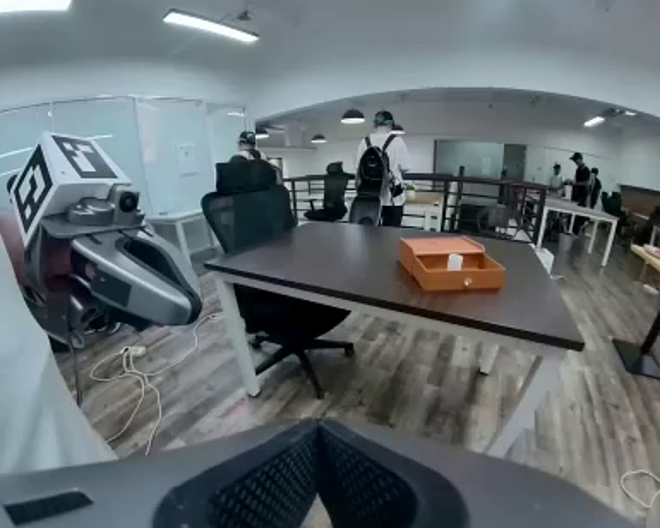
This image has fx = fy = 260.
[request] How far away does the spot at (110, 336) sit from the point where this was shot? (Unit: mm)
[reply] Along the camera's viewing axis, the spot at (110, 336) is 1780 mm out.
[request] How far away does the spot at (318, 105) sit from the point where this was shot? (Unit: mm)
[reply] Along the camera's viewing axis, the spot at (318, 105) is 4279 mm out.
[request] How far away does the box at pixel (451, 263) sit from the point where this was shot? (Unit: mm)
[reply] Along the camera's viewing axis, the box at pixel (451, 263) is 740 mm out.
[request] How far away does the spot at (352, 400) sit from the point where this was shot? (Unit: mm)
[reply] Along the camera's viewing axis, the spot at (352, 400) is 1242 mm out.
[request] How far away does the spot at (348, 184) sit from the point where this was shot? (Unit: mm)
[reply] Along the camera's viewing axis, the spot at (348, 184) is 4024 mm out.
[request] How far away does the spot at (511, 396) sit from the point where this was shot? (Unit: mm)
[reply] Along the camera's viewing axis, the spot at (511, 396) is 1161 mm out.
